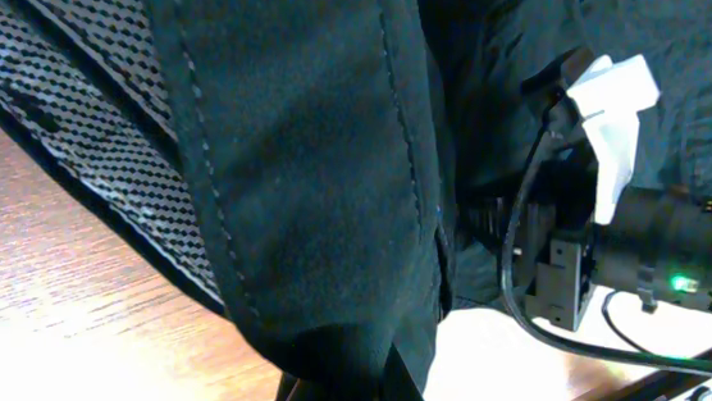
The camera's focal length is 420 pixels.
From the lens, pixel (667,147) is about 34cm away.
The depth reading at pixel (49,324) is 24cm.
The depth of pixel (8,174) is 20cm.
